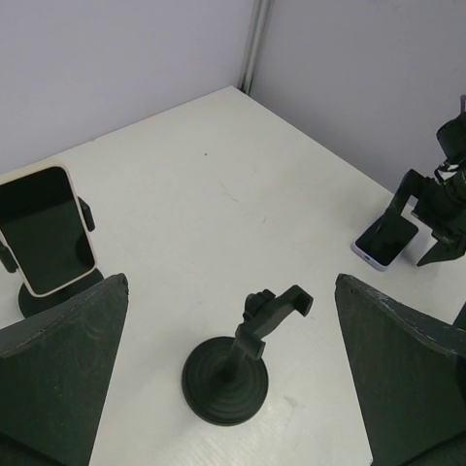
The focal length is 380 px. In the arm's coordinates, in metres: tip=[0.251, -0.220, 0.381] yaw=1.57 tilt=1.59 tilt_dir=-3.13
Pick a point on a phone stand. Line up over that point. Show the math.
Phone stand: pixel (225, 373)
Where the gripper would land: (177, 464)
Error right in the image: about 0.048 m
Error up in the image: about 0.097 m
Image right, in the arm's axes = (cos(yaw), sin(yaw)) = (cos(1.57), sin(1.57)) = (0.001, 1.000)
Image up, in the arm's axes = (-sin(yaw), cos(yaw)) = (-1.000, 0.001)
Move = error right * image right + error up * image up = 0.048 * (0.001, 1.000) + 0.097 * (-1.000, 0.001) = (-0.097, 0.048) m
Target = tip + move = (0.251, -0.220) + (-0.097, 0.048) = (0.154, -0.172) m
Length of the move = sqrt((-0.097)^2 + 0.048^2) = 0.108 m
Lined up before the move (within 0.02 m)? 0.108 >= 0.02, so no
